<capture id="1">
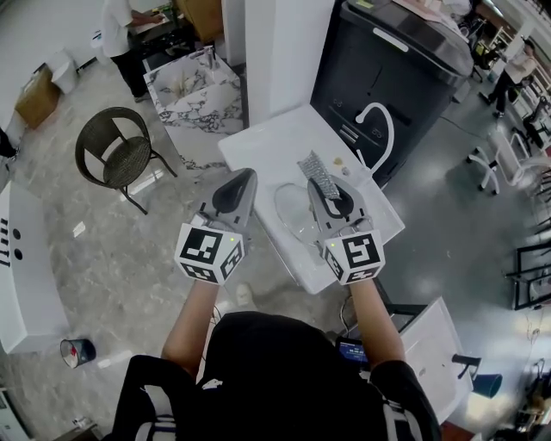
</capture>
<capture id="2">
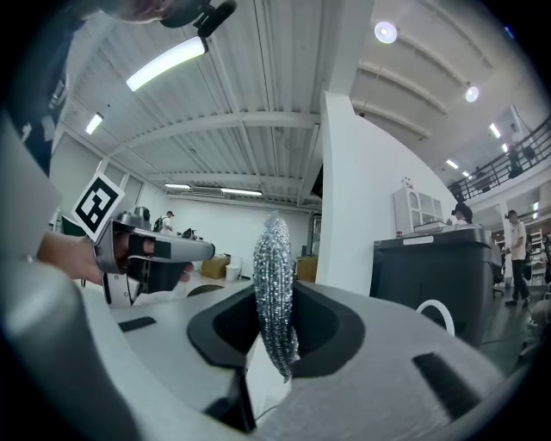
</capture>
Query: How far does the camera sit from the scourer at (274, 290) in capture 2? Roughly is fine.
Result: around 0.08 m
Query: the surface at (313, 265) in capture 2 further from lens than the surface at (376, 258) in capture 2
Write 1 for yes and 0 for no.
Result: 1
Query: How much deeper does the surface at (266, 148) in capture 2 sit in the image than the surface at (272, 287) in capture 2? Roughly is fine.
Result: around 2.19 m
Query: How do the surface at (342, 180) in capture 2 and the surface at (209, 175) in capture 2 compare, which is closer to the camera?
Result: the surface at (342, 180) in capture 2
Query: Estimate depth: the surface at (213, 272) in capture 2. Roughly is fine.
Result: around 3.58 m
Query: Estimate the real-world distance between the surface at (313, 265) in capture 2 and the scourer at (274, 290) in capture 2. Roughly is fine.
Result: around 1.77 m
